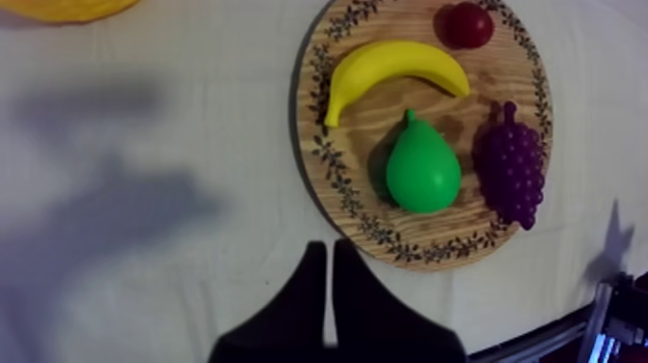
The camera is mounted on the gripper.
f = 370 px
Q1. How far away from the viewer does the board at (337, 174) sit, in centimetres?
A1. 34.5 centimetres.

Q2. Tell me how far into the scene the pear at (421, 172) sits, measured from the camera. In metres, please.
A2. 0.317 metres.

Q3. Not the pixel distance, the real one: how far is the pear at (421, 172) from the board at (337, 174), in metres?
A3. 0.077 metres.

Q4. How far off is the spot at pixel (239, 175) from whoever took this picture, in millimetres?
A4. 328 millimetres.

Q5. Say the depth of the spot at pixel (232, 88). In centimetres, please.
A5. 31.8 centimetres.

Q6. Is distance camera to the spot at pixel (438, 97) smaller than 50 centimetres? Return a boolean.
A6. True

